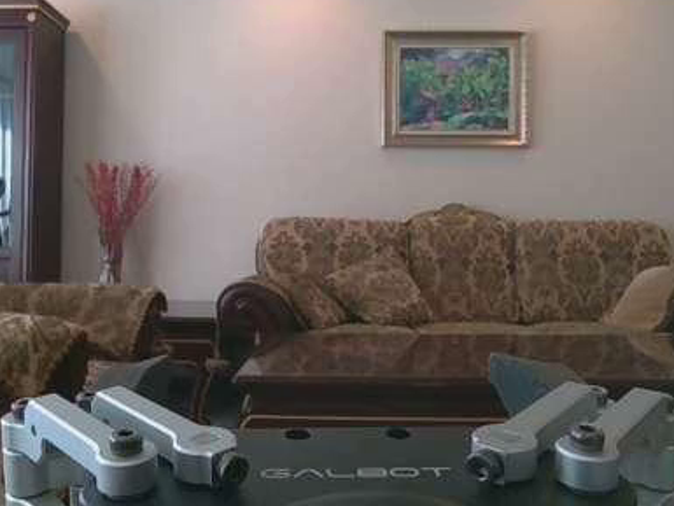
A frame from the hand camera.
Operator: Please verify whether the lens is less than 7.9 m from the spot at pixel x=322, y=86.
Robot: yes
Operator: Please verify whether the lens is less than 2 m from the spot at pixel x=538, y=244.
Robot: no
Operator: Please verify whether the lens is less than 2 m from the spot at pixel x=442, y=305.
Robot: no
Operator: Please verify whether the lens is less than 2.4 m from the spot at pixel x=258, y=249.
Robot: no
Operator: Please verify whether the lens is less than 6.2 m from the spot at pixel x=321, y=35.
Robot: yes
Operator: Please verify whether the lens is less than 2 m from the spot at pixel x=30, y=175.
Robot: no
